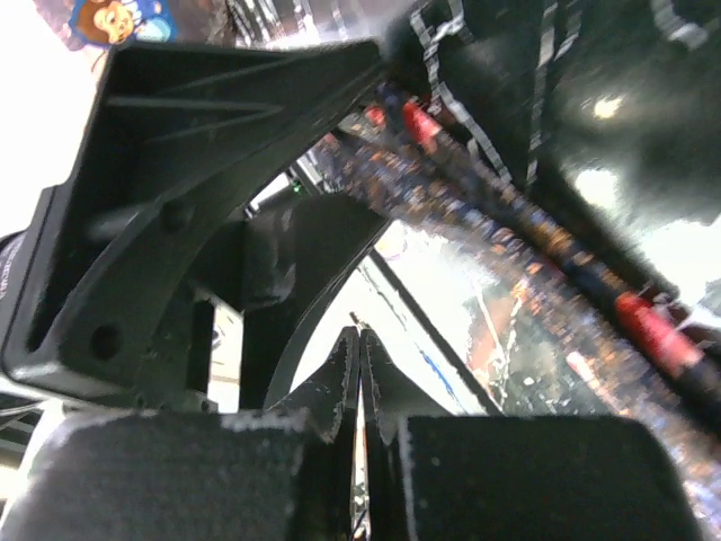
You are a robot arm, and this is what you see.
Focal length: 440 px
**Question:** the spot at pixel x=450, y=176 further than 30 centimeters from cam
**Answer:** no

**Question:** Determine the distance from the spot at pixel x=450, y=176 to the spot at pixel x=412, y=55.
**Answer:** 3.9 centimeters

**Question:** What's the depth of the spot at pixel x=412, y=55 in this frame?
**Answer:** 12.8 centimeters

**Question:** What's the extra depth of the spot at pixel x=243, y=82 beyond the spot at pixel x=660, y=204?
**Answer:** 5.5 centimeters

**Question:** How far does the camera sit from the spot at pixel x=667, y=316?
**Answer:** 9.0 centimeters

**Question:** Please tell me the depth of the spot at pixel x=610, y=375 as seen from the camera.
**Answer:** 10.2 centimeters

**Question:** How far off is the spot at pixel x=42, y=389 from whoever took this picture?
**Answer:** 9.2 centimeters

